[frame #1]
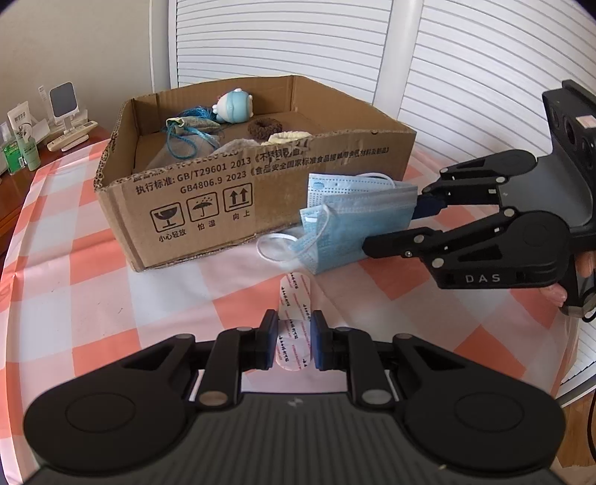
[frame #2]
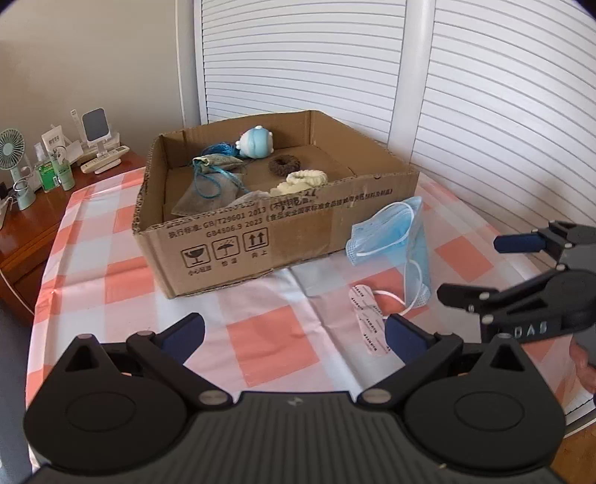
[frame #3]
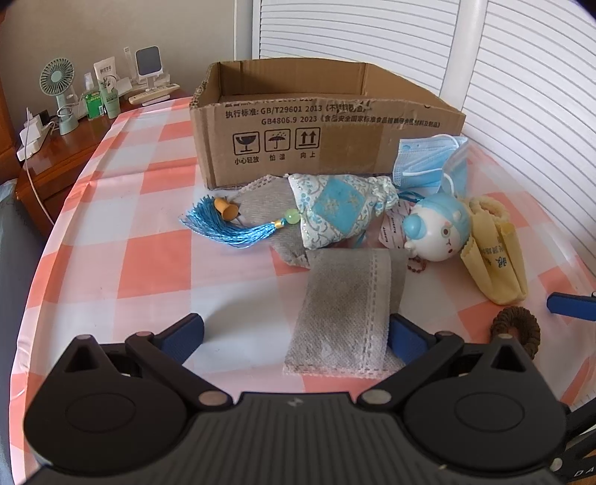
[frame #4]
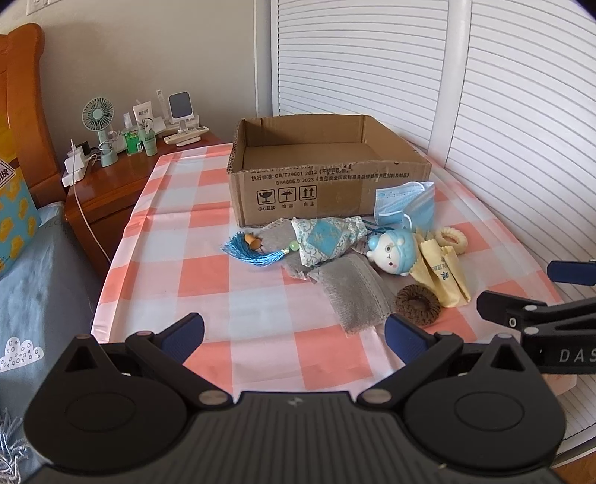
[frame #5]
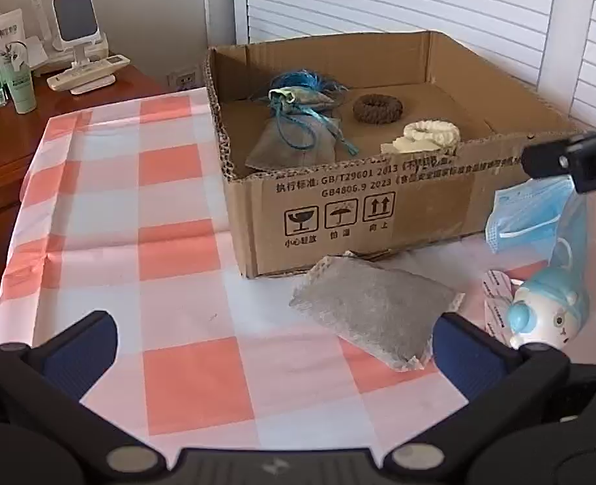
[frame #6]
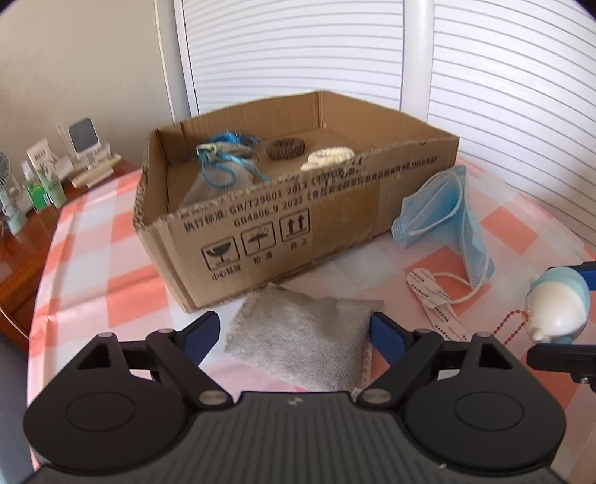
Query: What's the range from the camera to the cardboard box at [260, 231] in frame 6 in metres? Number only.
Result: 0.161
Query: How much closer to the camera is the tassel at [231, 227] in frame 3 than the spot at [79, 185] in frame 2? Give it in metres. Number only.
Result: 0.301
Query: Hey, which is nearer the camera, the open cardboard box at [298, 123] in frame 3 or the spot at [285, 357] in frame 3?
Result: spot at [285, 357] in frame 3
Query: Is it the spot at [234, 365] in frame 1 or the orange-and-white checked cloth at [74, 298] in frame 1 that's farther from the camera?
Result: orange-and-white checked cloth at [74, 298] in frame 1
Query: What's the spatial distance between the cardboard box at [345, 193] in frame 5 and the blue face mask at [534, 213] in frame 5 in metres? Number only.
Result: 0.138
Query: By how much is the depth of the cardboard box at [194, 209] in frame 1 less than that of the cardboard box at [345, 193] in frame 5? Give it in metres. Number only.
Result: 0.110
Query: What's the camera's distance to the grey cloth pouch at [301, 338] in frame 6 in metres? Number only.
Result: 0.134
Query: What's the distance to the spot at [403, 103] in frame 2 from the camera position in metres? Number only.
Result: 0.409
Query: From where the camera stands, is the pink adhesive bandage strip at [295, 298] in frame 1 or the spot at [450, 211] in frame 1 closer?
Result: pink adhesive bandage strip at [295, 298] in frame 1
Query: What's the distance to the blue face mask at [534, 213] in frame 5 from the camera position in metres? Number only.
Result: 0.306
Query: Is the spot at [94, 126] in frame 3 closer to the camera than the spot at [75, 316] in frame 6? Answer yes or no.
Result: No
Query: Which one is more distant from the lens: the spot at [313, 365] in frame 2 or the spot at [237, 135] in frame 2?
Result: spot at [237, 135] in frame 2
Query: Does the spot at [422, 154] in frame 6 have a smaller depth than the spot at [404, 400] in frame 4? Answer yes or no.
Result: No
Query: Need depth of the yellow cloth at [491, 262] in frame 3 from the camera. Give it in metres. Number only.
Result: 0.168
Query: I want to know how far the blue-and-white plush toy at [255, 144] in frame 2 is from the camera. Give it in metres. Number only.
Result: 0.366
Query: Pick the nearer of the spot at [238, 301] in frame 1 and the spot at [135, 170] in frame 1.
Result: spot at [238, 301] in frame 1
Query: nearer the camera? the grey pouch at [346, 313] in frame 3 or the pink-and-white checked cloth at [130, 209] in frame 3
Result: grey pouch
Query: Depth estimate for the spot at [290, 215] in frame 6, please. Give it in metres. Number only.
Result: 0.163
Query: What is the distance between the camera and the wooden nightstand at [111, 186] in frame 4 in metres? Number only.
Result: 0.559
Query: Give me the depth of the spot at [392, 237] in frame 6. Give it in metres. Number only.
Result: 0.223
